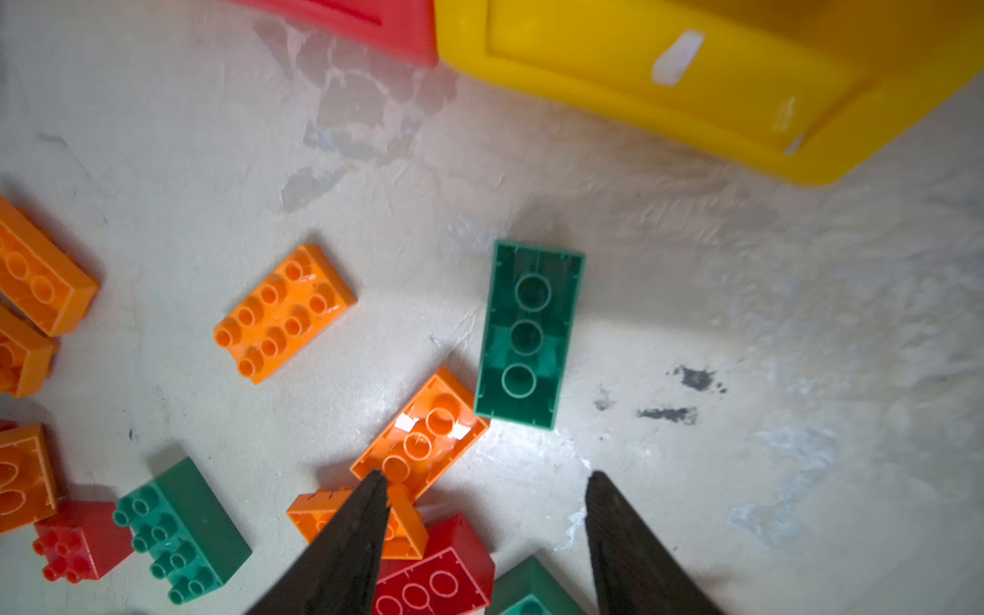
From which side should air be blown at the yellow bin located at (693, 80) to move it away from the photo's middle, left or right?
Left.

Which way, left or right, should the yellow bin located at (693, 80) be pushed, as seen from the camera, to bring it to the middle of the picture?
Left.

